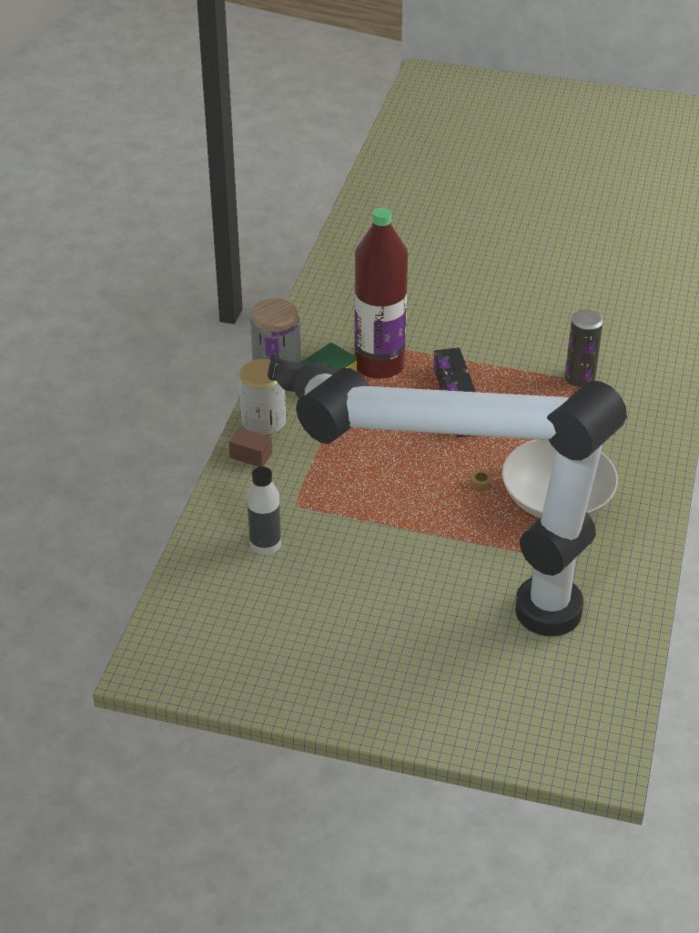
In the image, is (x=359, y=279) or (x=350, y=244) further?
(x=350, y=244)

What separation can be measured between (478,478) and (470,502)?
0.175 feet

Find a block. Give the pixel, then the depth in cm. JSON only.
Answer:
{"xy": [250, 447], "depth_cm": 253.1}

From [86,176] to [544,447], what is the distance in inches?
98.49

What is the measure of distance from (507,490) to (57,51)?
330.6 centimetres

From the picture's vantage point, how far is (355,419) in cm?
211.6

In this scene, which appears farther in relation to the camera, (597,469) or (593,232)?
(593,232)

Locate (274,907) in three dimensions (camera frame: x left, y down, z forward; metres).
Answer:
(0.136, 0.797, 2.834)

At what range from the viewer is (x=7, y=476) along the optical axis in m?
3.672

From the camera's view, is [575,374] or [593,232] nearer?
[575,374]

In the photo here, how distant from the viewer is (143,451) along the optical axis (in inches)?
147.14

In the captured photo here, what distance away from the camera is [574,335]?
8.623 ft

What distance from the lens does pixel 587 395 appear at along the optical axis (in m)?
2.025

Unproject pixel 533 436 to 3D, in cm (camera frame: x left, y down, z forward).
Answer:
(-24.1, -3.9, 205.4)

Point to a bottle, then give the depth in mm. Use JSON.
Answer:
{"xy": [380, 299], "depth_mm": 2600}

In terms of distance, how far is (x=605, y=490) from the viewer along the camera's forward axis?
97.46 inches

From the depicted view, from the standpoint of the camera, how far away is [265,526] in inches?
93.05

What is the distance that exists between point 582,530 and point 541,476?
344mm

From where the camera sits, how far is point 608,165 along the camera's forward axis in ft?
10.569
